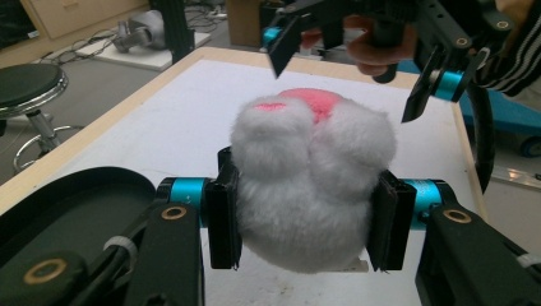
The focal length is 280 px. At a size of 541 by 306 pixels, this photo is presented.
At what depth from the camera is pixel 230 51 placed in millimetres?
693

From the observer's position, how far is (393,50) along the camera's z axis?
0.226m

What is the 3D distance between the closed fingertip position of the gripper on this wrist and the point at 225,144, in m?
0.292

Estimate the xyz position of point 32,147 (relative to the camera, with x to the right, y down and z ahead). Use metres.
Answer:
(-1.132, -0.027, 1.305)

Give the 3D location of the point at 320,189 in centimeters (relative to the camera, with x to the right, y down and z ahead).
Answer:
(1.4, 1.0, 7.8)

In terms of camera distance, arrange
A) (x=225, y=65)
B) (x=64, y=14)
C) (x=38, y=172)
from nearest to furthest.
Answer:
(x=38, y=172)
(x=225, y=65)
(x=64, y=14)

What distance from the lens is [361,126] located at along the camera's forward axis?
77mm

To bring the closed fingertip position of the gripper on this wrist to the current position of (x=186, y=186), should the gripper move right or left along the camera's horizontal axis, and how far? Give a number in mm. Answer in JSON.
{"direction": "left", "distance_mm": 35}

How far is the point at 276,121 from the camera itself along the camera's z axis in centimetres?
7.7

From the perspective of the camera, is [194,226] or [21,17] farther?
[21,17]

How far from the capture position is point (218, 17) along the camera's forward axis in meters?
2.859

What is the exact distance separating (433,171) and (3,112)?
3.816 ft

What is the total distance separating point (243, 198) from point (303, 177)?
19 mm

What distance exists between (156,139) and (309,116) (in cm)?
37.0

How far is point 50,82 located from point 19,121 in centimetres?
88.2

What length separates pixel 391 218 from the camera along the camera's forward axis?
0.075 m

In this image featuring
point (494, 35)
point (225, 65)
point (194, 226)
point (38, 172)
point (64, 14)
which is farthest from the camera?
point (64, 14)

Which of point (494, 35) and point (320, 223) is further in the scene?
point (494, 35)

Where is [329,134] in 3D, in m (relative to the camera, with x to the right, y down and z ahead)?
(0.017, -0.005, 0.079)

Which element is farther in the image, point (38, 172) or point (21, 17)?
point (21, 17)

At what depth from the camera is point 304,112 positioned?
0.269 ft

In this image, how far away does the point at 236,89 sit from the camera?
1.668 feet

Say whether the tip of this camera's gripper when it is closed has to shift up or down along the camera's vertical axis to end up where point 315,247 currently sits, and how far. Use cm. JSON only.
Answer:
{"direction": "down", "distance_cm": 2.0}

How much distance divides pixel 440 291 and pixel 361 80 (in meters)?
0.515

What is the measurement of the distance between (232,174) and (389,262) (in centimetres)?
5.3

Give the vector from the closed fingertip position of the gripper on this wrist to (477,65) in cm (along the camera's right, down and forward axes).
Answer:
(10.5, -5.6, 3.8)

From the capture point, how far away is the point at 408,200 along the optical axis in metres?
0.075
